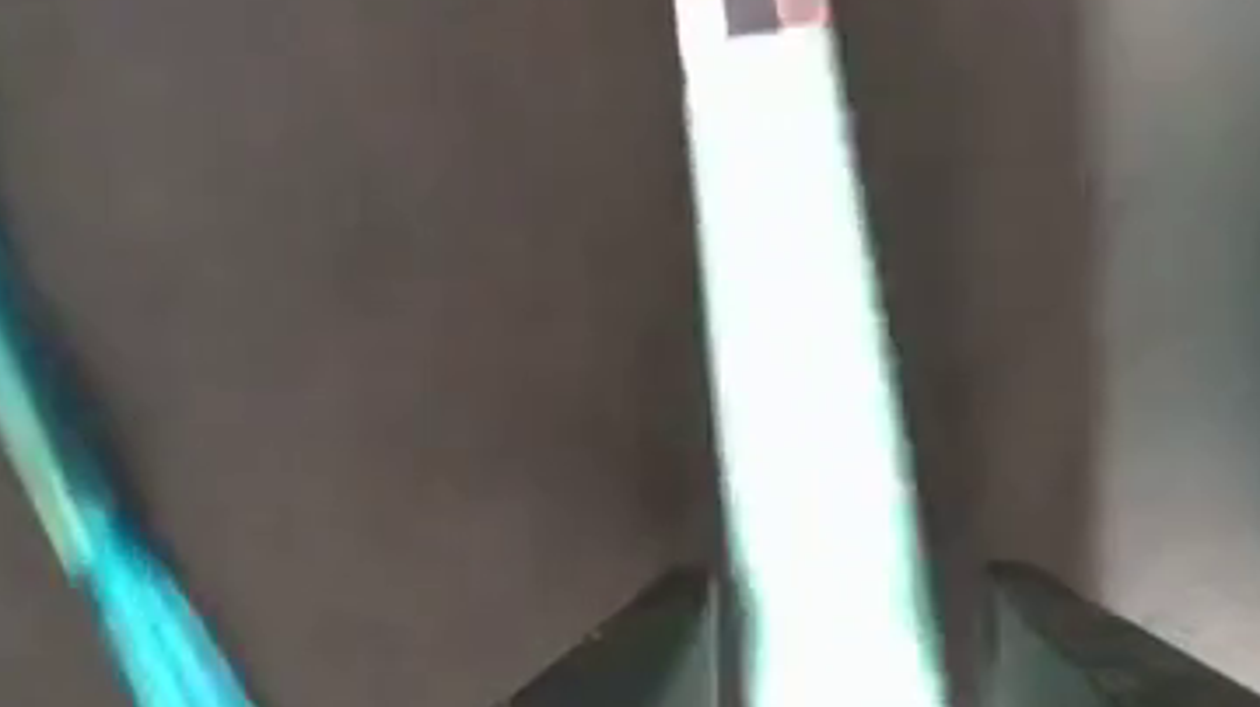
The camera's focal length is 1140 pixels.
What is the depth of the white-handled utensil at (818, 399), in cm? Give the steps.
Real size ≈ 1.8 cm
Endpoints: (716, 412), (897, 390)
Size in pixels = √((897 - 716)² + (412 - 390)²) = 182 px
Distance = focal length · real size / size in pixels = 1140 · 1.8 / 182 = 11.3 cm
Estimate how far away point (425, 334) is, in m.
0.112
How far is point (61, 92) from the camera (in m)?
0.102
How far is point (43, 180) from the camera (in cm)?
10.4
